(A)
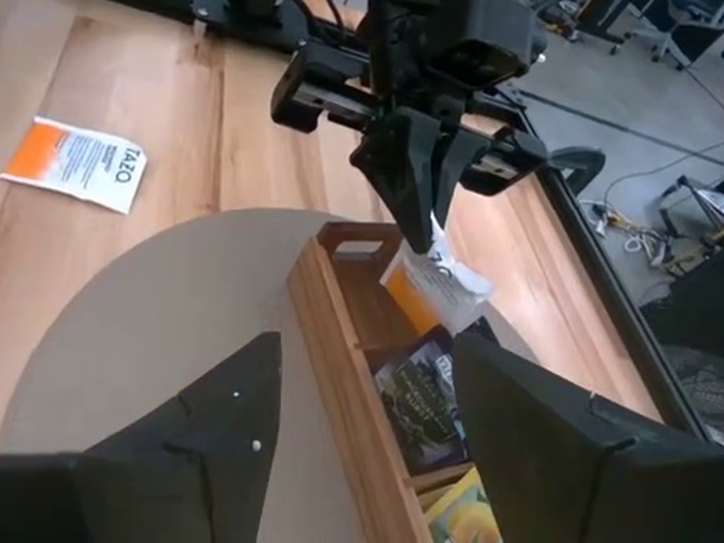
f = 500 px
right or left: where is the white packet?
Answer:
left
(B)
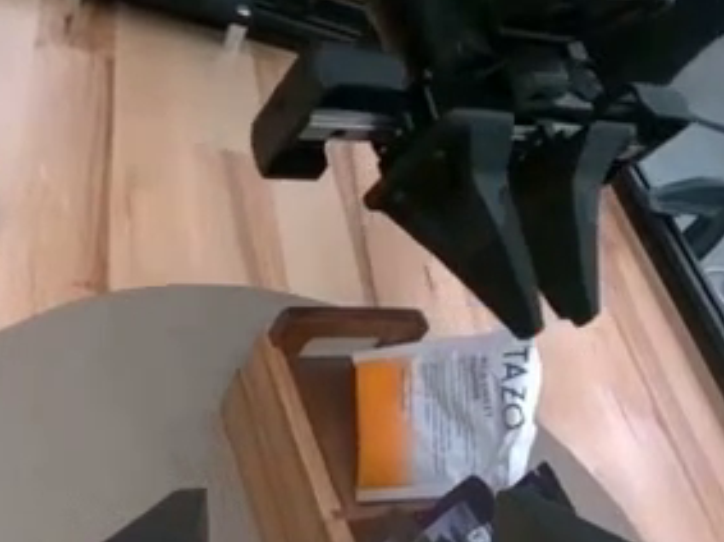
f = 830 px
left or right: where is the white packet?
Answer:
right
